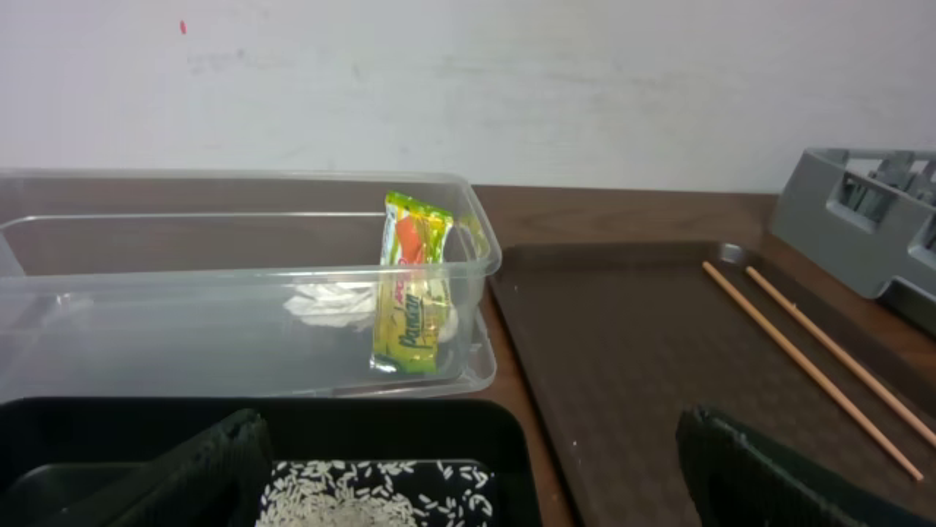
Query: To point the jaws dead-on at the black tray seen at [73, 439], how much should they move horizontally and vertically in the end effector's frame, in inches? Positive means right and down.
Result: -8.0, 4.5
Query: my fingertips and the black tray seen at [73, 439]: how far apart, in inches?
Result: 10.1
